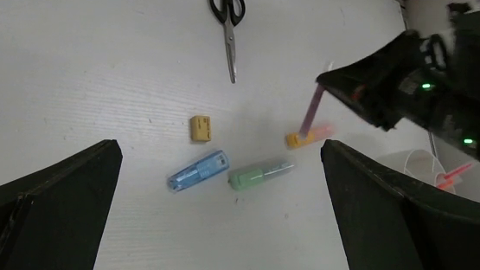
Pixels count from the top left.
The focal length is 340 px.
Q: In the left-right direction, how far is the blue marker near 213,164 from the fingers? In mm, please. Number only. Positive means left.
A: +20
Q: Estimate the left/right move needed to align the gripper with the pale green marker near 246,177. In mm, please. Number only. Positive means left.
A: -22
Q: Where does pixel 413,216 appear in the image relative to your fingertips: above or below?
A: below
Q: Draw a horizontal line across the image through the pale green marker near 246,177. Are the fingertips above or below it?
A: above
